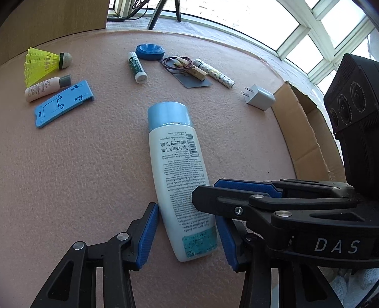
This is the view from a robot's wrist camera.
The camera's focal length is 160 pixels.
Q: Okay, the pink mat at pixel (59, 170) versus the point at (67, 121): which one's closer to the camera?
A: the pink mat at pixel (59, 170)
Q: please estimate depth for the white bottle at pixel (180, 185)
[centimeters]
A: ~11.6 centimeters
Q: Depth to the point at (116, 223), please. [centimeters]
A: ~10.8 centimeters
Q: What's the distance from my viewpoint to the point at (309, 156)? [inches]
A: ~7.7 inches
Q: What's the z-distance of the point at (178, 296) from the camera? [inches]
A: ~3.7 inches
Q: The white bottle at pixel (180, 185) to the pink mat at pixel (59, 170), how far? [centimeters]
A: ~11.3 centimeters
